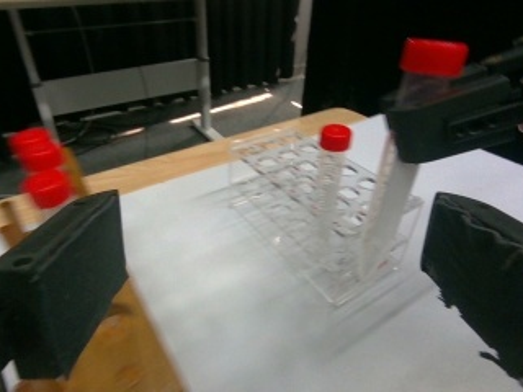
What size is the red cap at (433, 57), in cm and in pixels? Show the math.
Real size ≈ 2.1 cm
Opposite edges: (403, 55), (464, 60)
Size in the image = √((464 − 403)² + (60 − 55)²) = 61 px
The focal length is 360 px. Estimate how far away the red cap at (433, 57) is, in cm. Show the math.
Depth = focal length × real size ÷ size in the image = 360 × 2.1 ÷ 61 = 12.4 cm
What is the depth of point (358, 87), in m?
1.48
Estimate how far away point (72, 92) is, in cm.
153.3
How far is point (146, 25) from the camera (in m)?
1.89
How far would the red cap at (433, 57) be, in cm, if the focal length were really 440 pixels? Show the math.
Depth = focal length × real size ÷ size in the image = 440 × 2.1 ÷ 61 = 15.1 cm
